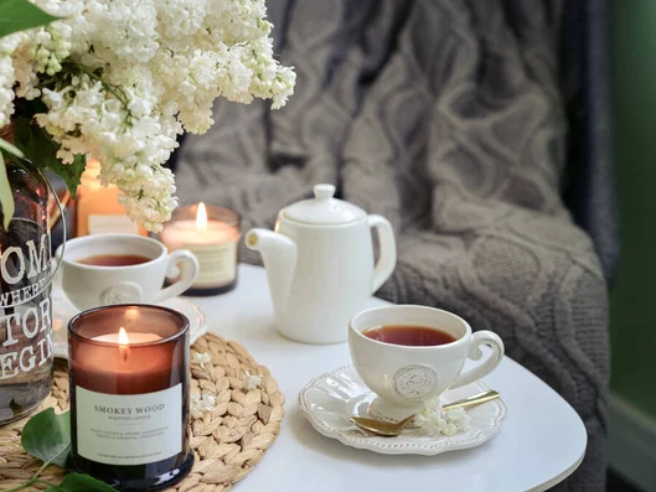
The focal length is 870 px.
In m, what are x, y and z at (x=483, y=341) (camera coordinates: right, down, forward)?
(0.14, 0.09, 0.78)

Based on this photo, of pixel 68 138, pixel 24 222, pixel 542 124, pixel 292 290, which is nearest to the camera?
pixel 68 138

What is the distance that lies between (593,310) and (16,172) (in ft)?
3.17

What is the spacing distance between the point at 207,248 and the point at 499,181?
32.0 inches

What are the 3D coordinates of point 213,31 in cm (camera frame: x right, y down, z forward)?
(-8, -15, 60)

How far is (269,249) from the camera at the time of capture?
0.96 m

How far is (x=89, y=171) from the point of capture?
3.77 ft

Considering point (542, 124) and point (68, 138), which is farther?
point (542, 124)

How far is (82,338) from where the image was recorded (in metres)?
0.62

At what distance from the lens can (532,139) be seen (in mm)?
1743

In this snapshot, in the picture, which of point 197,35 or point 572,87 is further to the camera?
point 572,87

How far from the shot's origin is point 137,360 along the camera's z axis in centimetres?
61

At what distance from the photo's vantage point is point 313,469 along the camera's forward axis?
0.71 m

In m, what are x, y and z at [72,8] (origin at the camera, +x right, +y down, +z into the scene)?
(-0.16, -0.15, 0.53)

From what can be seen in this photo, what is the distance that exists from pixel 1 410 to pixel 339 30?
1.33 meters

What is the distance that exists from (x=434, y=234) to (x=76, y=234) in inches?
28.8

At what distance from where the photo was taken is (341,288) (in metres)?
0.97

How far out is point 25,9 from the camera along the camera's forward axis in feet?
1.62

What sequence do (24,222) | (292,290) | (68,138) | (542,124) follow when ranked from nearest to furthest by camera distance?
(68,138), (24,222), (292,290), (542,124)

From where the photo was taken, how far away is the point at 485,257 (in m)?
1.49

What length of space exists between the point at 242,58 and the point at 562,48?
136 cm

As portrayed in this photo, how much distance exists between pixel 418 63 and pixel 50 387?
1.28m

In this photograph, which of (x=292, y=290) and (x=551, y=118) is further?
(x=551, y=118)
